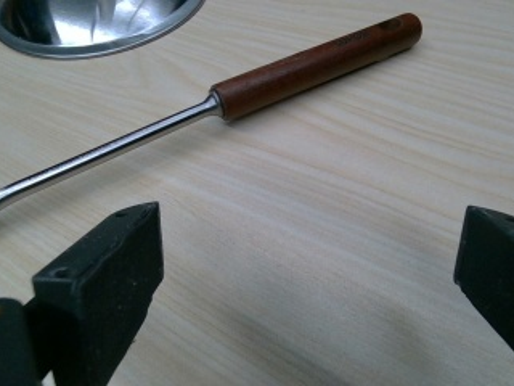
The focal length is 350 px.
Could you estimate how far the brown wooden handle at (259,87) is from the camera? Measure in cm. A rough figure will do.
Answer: 17 centimeters.
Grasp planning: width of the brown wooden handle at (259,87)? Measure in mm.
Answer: 17 millimeters.
